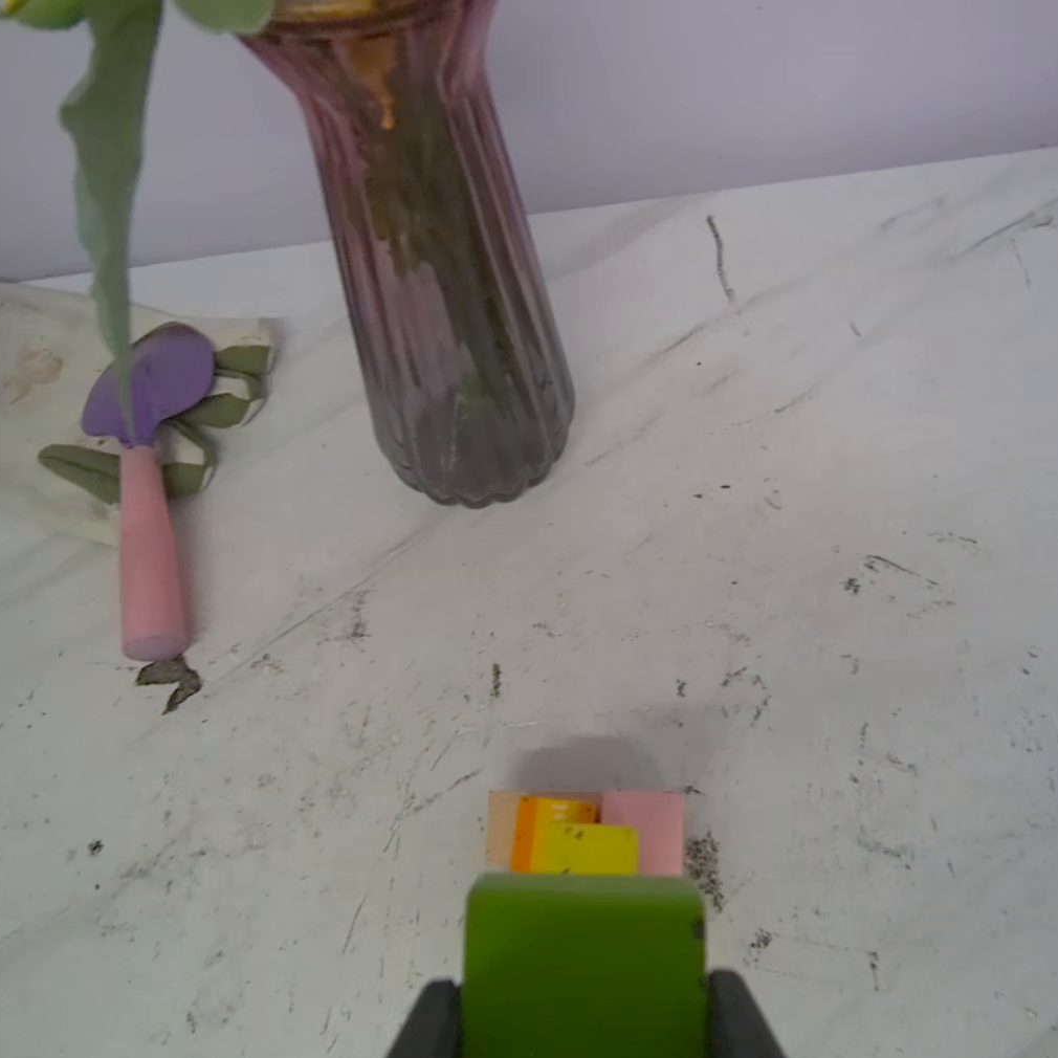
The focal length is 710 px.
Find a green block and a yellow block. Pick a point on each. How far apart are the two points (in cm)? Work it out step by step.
Green block: pixel (583, 962), depth ≈ 8.7 cm
Yellow block: pixel (570, 840), depth ≈ 22.2 cm
Gap in the image plane ≈ 2.8 cm
Depth gap = 22.2 − 8.7 = 13.5 cm
Straight-line distance = √(gap in the image plane² + depth gap²) = √(2.8² + 13.5²) = 13.8 cm
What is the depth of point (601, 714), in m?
0.316
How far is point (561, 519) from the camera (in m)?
0.359
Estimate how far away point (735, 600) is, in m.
0.336
